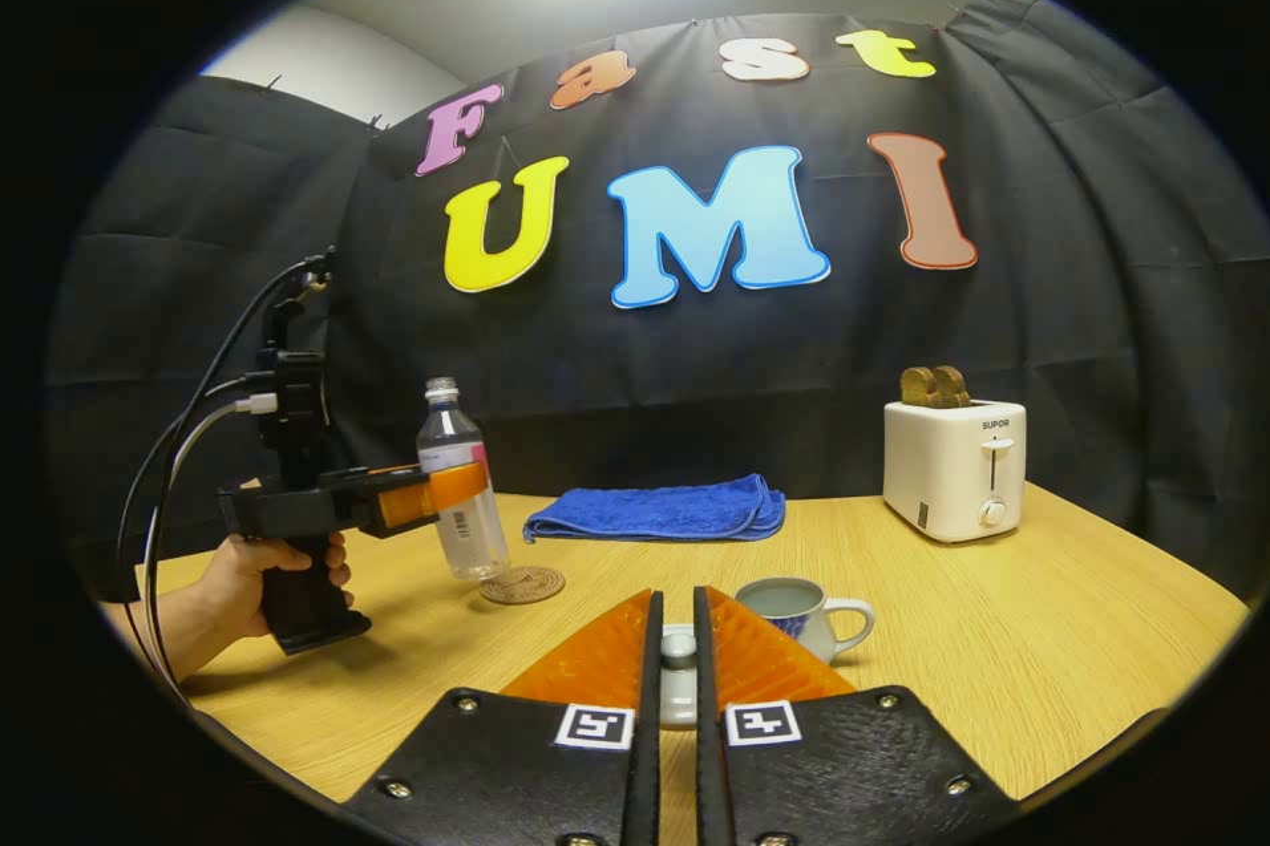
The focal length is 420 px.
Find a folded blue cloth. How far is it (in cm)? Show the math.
Location: (658, 513)
Edges: (535, 512), (785, 507)
Size in pixels = √((785 − 535)² + (512 − 507)²) = 250 px
Physical size ≈ 34.8 cm
Distance from the camera = focal length × physical size / size in pixels = 420 × 34.8 / 250 = 58.5 cm
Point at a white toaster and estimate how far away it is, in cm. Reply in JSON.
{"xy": [954, 469], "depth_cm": 36.7}
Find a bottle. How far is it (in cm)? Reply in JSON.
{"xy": [473, 541], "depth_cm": 29.1}
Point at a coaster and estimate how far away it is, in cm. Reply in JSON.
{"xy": [521, 585], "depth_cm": 37.8}
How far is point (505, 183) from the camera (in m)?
0.711
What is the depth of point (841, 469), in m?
0.615
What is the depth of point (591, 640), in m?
0.104
